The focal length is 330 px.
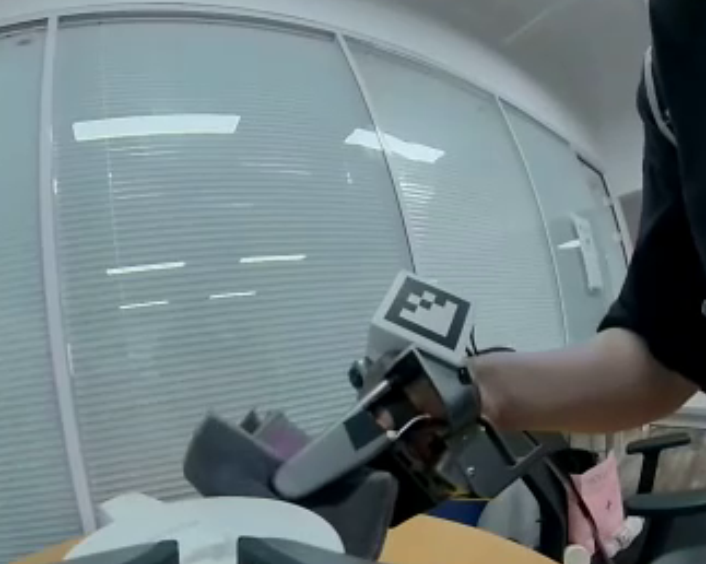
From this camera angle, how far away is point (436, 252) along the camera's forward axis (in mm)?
1298

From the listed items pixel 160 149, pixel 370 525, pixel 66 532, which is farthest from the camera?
pixel 160 149

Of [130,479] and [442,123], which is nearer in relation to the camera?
[130,479]

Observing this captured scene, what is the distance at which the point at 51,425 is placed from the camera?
469mm

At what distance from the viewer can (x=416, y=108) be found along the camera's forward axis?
60.47 inches

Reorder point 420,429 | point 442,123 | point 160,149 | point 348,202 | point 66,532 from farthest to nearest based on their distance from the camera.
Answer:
point 442,123 → point 348,202 → point 160,149 → point 66,532 → point 420,429

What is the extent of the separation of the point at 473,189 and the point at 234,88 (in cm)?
104.4

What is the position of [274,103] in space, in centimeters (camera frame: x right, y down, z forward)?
(-22.0, -60.8, 110.1)

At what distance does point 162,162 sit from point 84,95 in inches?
14.00

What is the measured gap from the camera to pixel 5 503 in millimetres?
336

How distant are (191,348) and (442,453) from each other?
0.680 m

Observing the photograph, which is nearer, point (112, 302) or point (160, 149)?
point (112, 302)

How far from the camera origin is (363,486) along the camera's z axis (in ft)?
0.611

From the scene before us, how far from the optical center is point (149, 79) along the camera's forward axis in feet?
2.911

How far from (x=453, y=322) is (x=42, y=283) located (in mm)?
833

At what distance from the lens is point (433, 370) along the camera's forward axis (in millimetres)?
211

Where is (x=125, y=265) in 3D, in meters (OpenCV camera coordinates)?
(-0.534, -0.070, 0.687)

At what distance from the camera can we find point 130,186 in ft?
2.469

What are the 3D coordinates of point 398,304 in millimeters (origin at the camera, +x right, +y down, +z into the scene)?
(32, 16, 248)

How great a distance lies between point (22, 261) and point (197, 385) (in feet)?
1.796

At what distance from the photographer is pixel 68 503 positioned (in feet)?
1.408

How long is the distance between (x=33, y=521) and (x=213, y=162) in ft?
3.537

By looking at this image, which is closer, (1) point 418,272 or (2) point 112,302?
(2) point 112,302
